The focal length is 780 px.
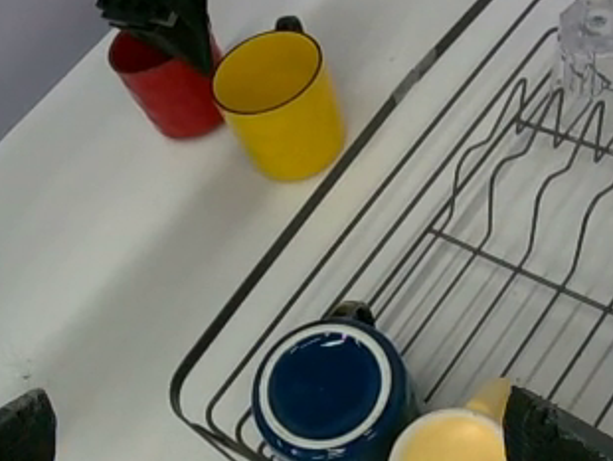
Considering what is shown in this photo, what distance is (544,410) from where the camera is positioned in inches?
5.03

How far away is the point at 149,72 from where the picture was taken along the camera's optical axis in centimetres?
62.9

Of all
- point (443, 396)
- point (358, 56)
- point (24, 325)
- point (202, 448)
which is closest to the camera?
point (443, 396)

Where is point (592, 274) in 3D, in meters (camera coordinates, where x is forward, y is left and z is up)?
(0.501, -0.184, -0.029)

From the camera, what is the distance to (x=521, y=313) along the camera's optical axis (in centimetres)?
49.9

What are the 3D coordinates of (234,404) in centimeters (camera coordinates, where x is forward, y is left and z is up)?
(52.3, 5.0, -12.0)

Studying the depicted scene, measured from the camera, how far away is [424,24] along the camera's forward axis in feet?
2.27

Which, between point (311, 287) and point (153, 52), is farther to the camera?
point (153, 52)

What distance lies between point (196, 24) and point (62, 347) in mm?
271

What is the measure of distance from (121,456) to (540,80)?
421 mm

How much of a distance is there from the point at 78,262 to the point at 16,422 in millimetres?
546

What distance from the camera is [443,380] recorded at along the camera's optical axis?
487 millimetres

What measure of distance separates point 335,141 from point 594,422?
288mm

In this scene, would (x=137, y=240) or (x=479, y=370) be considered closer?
(x=479, y=370)

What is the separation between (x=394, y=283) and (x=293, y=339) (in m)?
0.15

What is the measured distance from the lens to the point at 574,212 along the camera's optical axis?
532 millimetres

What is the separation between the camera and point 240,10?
785 mm

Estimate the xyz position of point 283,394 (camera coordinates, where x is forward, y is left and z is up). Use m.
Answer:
(0.394, 0.012, -0.085)

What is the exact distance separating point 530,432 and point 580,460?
2.2 cm

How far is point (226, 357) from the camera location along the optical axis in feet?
1.80

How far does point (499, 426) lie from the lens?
0.33 m

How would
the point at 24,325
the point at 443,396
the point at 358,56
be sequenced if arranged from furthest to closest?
the point at 358,56
the point at 24,325
the point at 443,396

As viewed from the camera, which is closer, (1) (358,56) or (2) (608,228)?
(2) (608,228)
